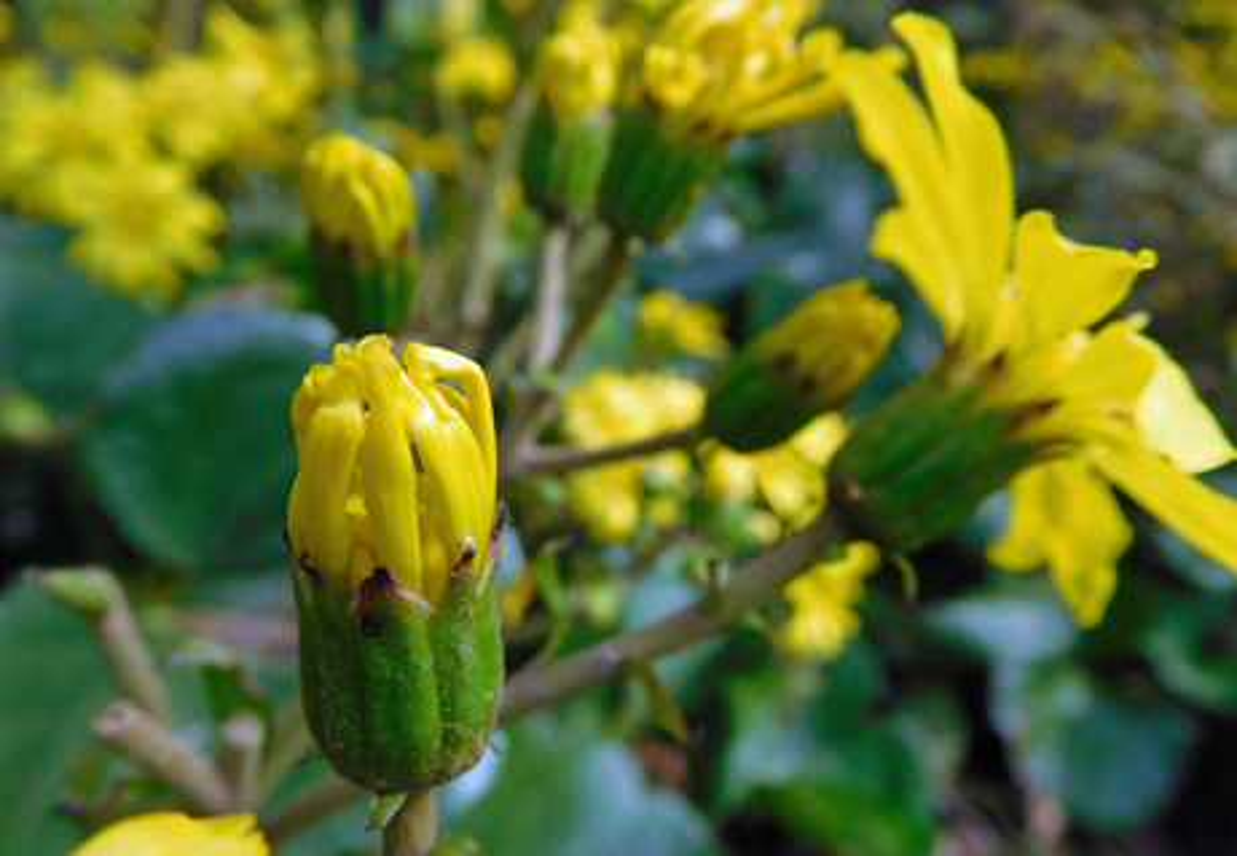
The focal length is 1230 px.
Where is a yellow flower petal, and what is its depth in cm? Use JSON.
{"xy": [967, 167], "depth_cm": 9.1}
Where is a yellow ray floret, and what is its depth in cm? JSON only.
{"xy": [393, 465], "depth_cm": 6.7}
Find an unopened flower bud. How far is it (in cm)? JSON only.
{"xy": [395, 562], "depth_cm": 6.8}
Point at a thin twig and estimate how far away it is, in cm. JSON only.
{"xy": [672, 626], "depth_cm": 8.9}
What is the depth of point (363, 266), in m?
0.101
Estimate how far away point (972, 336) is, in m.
0.092
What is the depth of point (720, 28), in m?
0.102
